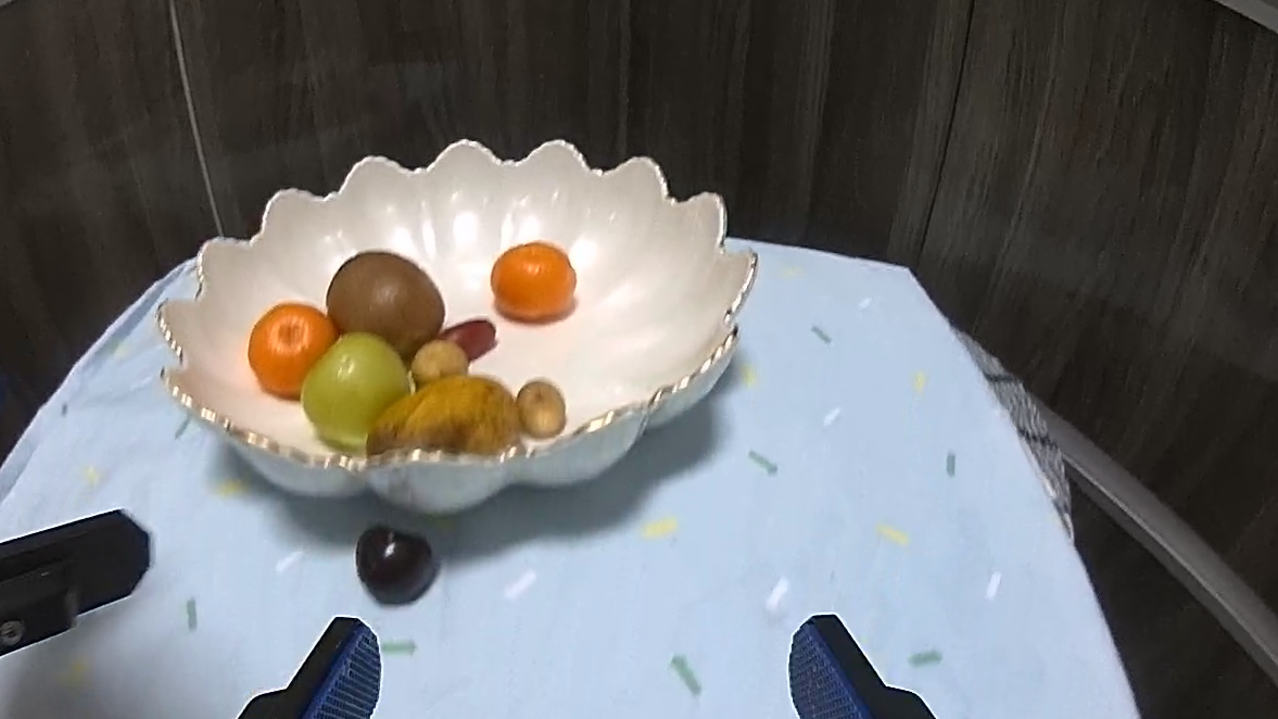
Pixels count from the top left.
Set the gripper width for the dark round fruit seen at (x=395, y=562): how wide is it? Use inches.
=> 1.2 in or so.
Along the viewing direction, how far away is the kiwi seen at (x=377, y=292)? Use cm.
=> The depth is 30.3 cm.
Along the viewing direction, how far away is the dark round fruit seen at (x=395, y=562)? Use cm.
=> 23.2 cm, roughly.
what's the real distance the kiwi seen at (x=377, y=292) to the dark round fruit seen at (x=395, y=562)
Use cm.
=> 13.8 cm
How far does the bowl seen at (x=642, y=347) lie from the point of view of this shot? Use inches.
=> The camera is 13.1 in from the bowl seen at (x=642, y=347).
